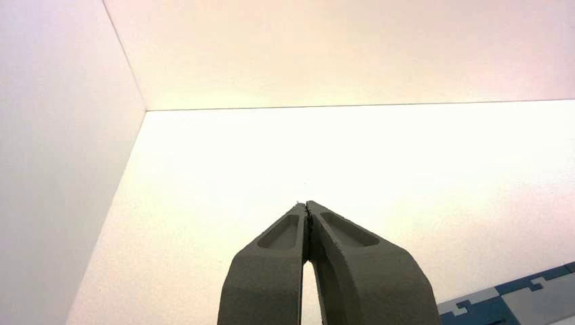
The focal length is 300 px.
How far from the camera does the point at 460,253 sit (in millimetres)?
358

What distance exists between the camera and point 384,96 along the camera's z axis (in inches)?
20.85

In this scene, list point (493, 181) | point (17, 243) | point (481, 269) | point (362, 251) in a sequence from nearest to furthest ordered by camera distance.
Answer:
point (362, 251), point (17, 243), point (481, 269), point (493, 181)

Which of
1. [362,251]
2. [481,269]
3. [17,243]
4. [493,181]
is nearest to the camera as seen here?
[362,251]

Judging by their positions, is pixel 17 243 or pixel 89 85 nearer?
pixel 17 243

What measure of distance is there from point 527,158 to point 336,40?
350 mm

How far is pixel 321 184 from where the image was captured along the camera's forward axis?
0.423 m

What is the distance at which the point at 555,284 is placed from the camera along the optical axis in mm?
331

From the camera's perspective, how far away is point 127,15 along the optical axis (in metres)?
0.408

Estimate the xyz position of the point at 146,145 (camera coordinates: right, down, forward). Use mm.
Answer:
(-225, -29, 472)

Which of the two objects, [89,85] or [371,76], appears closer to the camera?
[89,85]

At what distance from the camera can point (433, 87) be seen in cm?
52.0

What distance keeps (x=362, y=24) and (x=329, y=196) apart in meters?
0.259

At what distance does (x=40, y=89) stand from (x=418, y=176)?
0.471 metres

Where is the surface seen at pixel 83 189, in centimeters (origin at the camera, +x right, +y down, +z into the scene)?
(-24.3, 3.2, 34.8)

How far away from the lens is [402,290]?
0.230 ft

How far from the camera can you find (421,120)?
512 millimetres

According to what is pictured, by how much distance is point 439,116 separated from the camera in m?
0.517

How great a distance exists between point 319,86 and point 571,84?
457 mm

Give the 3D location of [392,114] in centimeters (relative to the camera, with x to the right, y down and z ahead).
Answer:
(18.7, -8.8, 52.0)

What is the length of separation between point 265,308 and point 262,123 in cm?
44.9

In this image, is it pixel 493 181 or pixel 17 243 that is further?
pixel 493 181

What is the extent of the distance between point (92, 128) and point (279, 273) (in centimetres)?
38.9
